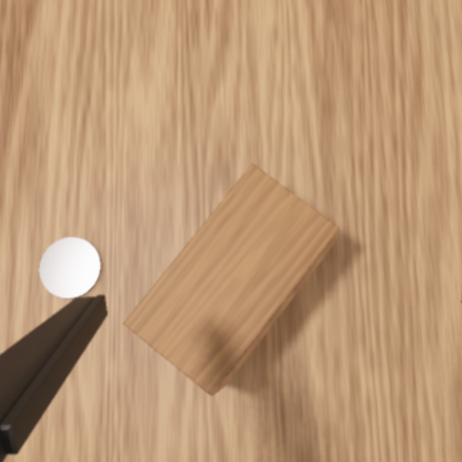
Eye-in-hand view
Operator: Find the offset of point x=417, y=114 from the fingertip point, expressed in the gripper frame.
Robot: right 5.2 cm; up 2.6 cm; forward 10.5 cm
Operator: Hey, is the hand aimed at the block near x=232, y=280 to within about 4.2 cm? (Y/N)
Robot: Y
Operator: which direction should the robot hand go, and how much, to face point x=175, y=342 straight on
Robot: left 3.2 cm; down 3.3 cm
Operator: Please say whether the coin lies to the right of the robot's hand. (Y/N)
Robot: N
